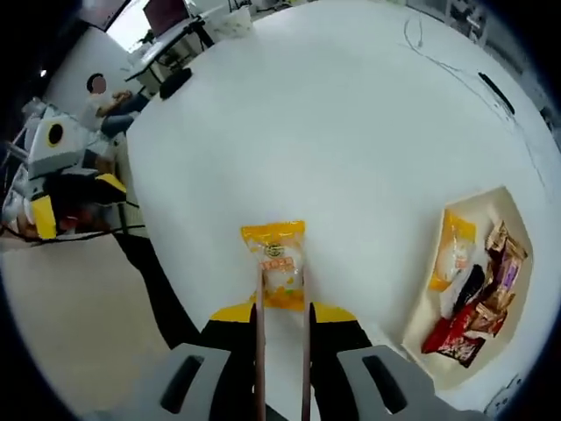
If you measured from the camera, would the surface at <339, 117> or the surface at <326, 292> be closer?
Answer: the surface at <326, 292>
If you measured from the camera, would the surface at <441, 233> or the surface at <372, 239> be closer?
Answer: the surface at <441, 233>
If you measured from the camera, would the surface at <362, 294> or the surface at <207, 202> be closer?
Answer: the surface at <362, 294>
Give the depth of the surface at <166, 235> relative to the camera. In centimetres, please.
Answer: 21.6 cm
